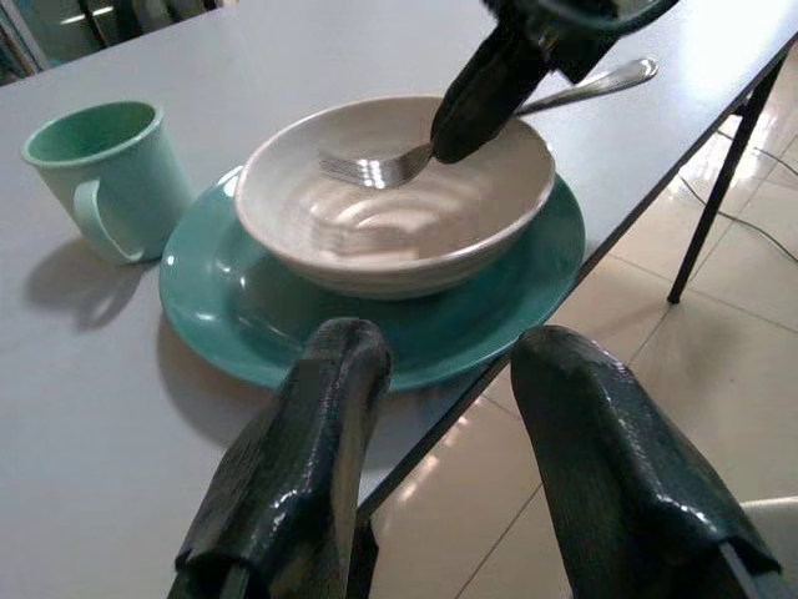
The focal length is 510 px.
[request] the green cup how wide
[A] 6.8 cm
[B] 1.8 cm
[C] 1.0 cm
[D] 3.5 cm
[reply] A
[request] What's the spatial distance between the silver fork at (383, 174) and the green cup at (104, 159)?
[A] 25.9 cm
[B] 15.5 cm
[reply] B
